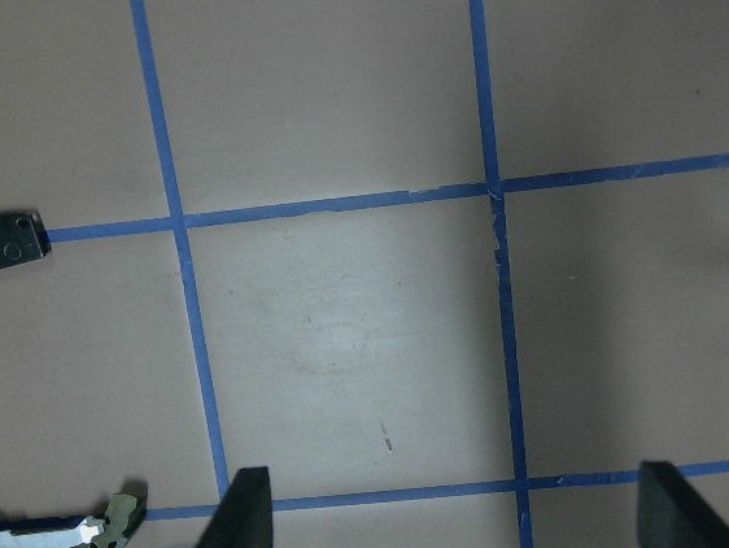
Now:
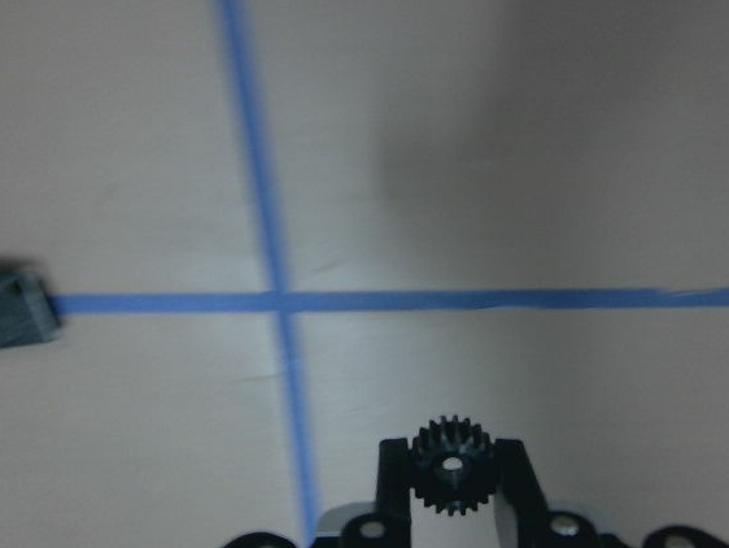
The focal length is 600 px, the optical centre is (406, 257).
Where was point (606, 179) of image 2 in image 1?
[279, 157]
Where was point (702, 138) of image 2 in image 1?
[324, 127]
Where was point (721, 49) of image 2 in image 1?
[320, 79]
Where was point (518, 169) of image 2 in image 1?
[229, 158]
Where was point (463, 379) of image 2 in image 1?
[228, 293]
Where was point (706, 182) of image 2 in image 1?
[335, 151]
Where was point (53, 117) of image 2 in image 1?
out of view
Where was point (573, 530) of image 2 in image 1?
on the gripper
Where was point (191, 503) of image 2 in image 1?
[76, 403]
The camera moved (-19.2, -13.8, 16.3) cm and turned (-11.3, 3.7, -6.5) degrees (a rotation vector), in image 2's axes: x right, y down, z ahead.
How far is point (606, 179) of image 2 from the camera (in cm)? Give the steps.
Match in image 1: (279, 157)
Lens distortion: small
With the camera's turn undone = (279, 157) rotated by (11.3, -3.7, 6.5) degrees = (249, 10)
Disparity in x = 249 - 606 = -357 px
Pixels from centre = 249 - 406 = -157 px
Depth = (focal length * move right - pixels from centre * move ahead) / disparity = (600 * (-19.2) - (-157) * 16.3) / (-357) = (-11520 - (-2559.1)) / (-357) = -8960.9 / (-357) = 25.1 cm
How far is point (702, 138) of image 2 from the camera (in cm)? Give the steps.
Match in image 1: (324, 127)
Lens distortion: small
With the camera's turn undone = (324, 127) rotated by (11.3, -3.7, 6.5) degrees = (301, -18)
Disparity in x = 301 - 702 = -401 px
Pixels from centre = 301 - 406 = -105 px
Depth = (focal length * move right - pixels from centre * move ahead) / disparity = (600 * (-19.2) - (-105) * 16.3) / (-401) = (-11520 - (-1711.5)) / (-401) = -9808.5 / (-401) = 24.5 cm
